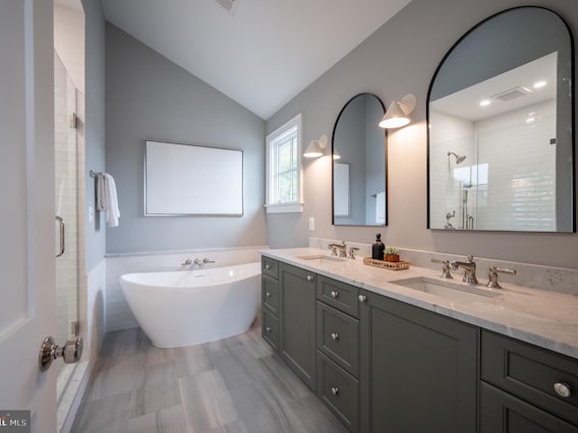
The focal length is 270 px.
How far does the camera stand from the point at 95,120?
2371 millimetres

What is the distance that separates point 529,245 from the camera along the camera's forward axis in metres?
1.25

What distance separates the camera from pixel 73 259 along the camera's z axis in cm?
196

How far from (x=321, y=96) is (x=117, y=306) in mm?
3077

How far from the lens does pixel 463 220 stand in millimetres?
1498

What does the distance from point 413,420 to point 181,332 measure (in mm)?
2074

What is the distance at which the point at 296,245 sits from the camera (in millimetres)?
3103

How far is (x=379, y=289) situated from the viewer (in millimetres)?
1266

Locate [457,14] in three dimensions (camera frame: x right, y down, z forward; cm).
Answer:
(94, -113, 152)

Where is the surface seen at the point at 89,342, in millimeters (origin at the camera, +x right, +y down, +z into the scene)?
(-1526, 956, 2040)

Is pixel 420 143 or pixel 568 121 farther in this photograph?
pixel 420 143

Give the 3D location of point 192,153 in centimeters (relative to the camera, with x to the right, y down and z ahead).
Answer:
(-119, -77, 332)

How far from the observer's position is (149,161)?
3.09 metres

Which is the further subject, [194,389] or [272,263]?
[272,263]

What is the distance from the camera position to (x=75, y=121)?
193cm

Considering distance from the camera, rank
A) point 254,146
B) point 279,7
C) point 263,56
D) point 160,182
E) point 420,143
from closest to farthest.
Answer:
point 420,143, point 279,7, point 263,56, point 160,182, point 254,146

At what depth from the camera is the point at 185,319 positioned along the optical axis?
2.50 m

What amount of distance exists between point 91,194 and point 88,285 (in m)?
0.73

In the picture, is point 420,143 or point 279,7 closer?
point 420,143

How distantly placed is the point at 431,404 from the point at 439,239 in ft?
2.93

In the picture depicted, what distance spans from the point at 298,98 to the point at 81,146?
212 centimetres

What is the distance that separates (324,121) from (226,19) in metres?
1.23

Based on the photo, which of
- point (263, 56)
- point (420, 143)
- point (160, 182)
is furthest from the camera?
point (160, 182)
